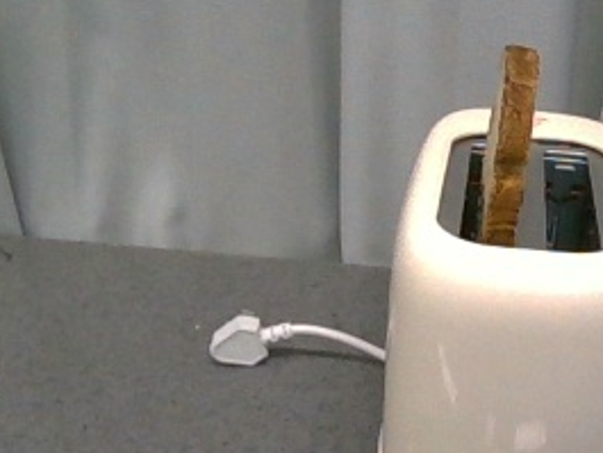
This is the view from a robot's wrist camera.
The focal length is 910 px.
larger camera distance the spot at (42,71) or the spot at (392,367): The spot at (42,71).
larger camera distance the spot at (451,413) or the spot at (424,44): The spot at (424,44).
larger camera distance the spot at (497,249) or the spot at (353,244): The spot at (353,244).
